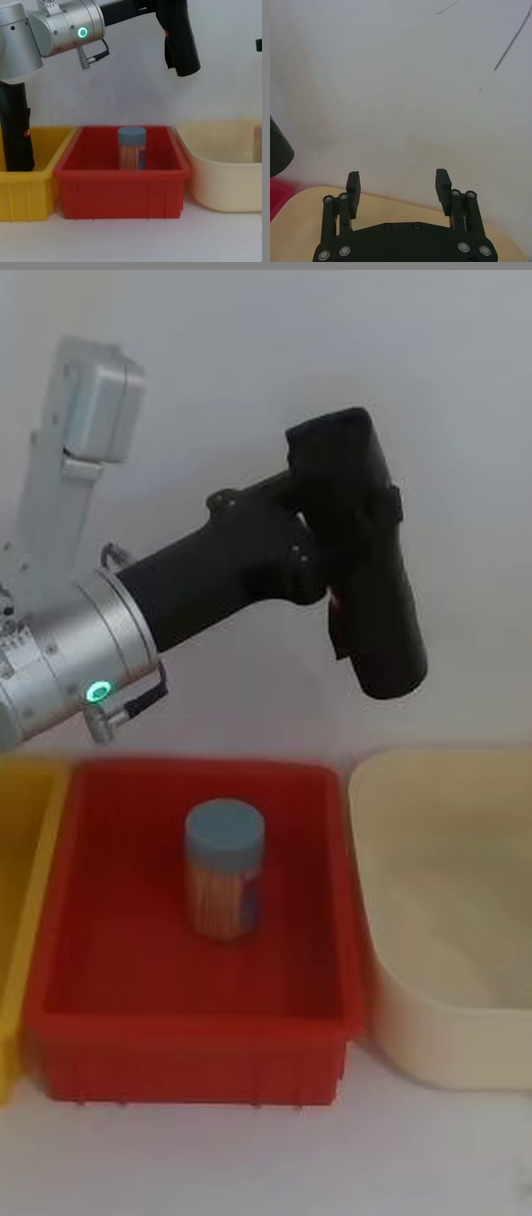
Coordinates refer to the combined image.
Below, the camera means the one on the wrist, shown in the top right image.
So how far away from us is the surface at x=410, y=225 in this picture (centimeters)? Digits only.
11.0
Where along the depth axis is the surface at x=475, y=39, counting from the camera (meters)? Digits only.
0.199
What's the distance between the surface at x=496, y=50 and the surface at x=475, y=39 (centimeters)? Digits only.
2.1
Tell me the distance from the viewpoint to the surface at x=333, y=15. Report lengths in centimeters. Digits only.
21.0
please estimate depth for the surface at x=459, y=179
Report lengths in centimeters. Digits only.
28.7
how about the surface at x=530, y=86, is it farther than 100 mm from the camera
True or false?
true
